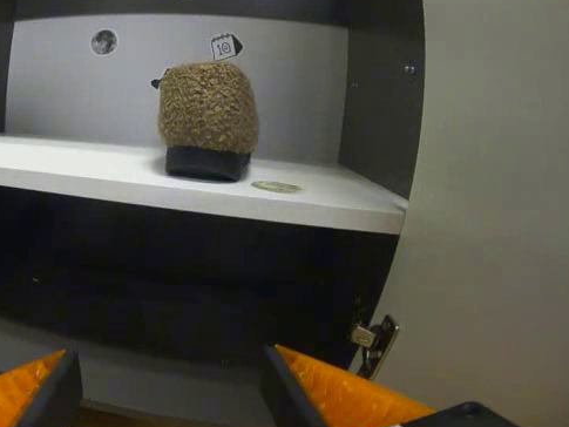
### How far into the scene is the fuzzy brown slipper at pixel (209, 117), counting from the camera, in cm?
21.5 cm

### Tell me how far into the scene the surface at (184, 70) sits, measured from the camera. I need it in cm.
21.8 cm

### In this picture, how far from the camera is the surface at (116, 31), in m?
0.409 m

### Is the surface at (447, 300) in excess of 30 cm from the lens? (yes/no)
no

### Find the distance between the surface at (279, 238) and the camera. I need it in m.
0.492 m

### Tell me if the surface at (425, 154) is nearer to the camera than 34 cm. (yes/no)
yes

